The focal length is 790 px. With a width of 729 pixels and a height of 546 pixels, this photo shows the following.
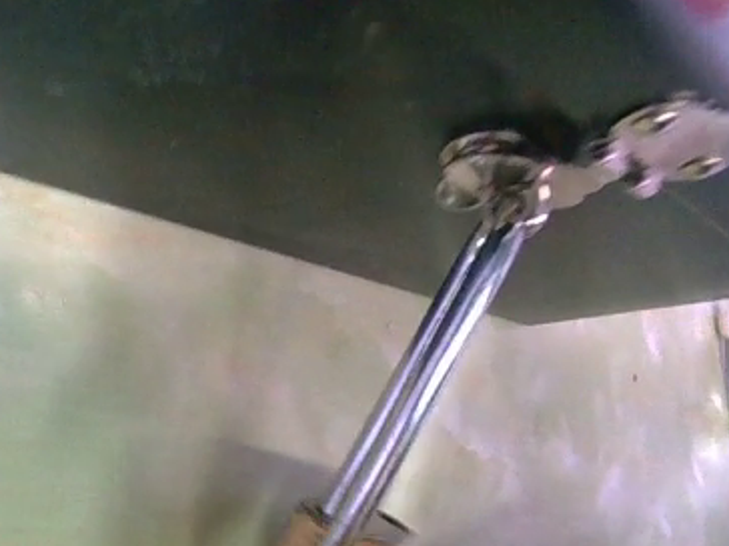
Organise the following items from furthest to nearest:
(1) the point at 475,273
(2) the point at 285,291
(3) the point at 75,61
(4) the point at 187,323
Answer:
(2) the point at 285,291
(4) the point at 187,323
(1) the point at 475,273
(3) the point at 75,61

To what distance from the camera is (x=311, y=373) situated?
0.503ft

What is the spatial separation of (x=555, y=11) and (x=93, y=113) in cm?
5.4

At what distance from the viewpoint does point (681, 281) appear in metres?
0.174

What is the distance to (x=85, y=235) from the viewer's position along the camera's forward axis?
119 millimetres

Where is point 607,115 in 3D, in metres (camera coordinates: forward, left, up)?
(0.088, -0.026, 0.017)

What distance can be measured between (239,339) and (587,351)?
0.493 feet

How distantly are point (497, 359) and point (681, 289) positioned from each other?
0.050 m

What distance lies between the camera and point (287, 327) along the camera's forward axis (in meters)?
0.150

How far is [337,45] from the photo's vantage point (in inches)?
3.07

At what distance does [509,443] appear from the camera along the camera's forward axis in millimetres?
209

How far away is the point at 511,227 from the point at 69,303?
0.065m

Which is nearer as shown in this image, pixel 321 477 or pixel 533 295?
pixel 321 477

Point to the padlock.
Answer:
(333,535)

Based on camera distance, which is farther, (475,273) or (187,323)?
(187,323)

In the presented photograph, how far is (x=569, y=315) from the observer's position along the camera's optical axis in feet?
0.693

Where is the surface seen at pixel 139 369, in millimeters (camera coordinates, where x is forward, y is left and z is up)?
(122, 36, -15)

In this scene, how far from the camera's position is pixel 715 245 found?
14.8cm

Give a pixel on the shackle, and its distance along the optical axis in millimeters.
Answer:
(423,371), 99 millimeters
